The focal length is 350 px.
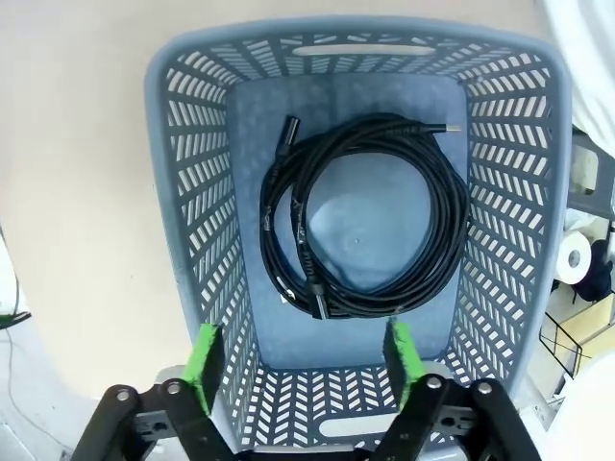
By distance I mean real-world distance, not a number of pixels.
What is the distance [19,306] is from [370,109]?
2.206 ft

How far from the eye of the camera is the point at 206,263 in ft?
0.68

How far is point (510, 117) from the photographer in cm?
20.0

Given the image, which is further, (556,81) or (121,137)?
(121,137)

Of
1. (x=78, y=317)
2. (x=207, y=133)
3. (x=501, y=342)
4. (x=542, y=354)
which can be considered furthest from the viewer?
(x=542, y=354)

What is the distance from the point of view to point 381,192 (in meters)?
0.29

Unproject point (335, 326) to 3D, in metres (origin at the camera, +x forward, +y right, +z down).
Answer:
(0.332, 0.028, 0.086)

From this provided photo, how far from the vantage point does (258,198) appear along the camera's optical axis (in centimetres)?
28.6

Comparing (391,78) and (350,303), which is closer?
(391,78)

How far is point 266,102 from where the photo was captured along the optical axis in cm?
25.9

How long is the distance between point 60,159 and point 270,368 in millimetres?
306

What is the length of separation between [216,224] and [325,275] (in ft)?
0.37

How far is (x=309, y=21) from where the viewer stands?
5.31 inches

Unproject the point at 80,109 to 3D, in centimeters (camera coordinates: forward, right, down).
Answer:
(25.9, -21.1, -12.0)

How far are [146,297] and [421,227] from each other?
27.6cm

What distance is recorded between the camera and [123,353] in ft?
1.16

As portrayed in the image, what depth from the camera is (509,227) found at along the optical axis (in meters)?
0.22

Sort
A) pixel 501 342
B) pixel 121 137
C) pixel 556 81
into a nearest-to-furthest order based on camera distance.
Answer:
1. pixel 556 81
2. pixel 501 342
3. pixel 121 137

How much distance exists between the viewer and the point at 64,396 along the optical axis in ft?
4.93

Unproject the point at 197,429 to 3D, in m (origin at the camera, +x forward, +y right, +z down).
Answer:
(0.078, -0.028, 0.050)

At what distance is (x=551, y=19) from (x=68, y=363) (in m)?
0.68

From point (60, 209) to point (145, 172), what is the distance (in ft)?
0.37

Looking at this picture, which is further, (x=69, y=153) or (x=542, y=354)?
(x=542, y=354)
